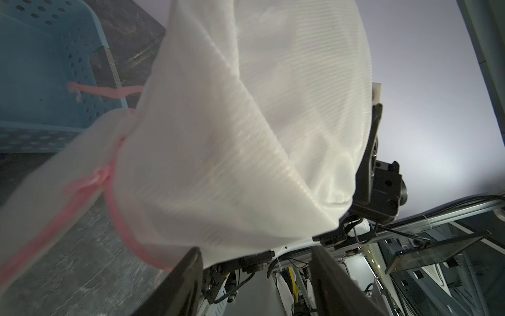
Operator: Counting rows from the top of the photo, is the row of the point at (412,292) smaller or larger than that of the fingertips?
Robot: larger
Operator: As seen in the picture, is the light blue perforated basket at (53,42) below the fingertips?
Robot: no
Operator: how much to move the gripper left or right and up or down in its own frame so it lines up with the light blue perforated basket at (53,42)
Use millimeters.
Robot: 324 millimeters to the left, then 112 millimeters up
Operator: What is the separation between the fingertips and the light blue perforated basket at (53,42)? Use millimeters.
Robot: 437 millimeters
